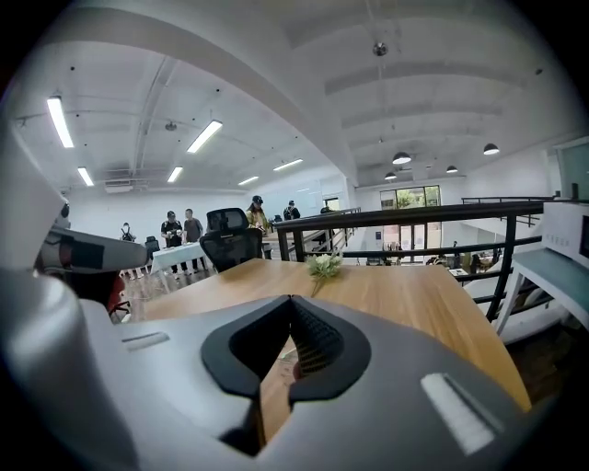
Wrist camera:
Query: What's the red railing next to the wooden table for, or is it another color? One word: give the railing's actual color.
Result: Black
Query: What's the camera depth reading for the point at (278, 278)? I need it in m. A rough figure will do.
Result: 0.7 m
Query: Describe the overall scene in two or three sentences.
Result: A gripper is held over a wooden table with a small sprig of leaves and pale flowers lying on it. Behind the table are an office chair and a dark railing overlooking a lower floor. The room is bright and white with strip lights on the ceiling, and a few people are standing in the background.
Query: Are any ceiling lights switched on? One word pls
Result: Yes
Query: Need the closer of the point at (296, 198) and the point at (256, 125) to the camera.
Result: The point at (256, 125)
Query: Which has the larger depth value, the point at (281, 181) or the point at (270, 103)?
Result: The point at (281, 181)
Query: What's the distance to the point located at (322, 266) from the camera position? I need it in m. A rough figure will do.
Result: 0.7 m
